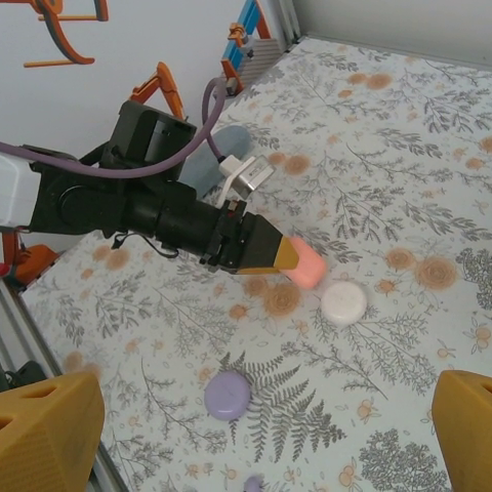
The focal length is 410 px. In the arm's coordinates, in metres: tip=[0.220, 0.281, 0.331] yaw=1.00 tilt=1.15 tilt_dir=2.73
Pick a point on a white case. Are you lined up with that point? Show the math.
White case: pixel (344, 302)
Spot straight below the gripper: below the picture
Gap right in the picture: about -0.014 m
Gap up in the picture: about 0.183 m
Picture right, in the arm's axes = (cos(yaw), sin(yaw)) = (cos(1.00), sin(1.00)) = (0.540, 0.841)
Picture up, in the arm's axes = (-sin(yaw), cos(yaw)) = (-0.841, 0.540)
Move = gap right * picture right + gap up * picture up = -0.014 * (0.540, 0.841) + 0.183 * (-0.841, 0.540) = (-0.161, 0.087) m
New position = tip + move = (0.220, 0.281) + (-0.161, 0.087) = (0.059, 0.368) m
Length of the move = sqrt((-0.161)^2 + 0.087^2) = 0.183 m
Lined up (within 0.02 m)? 0.183 >= 0.02, so no
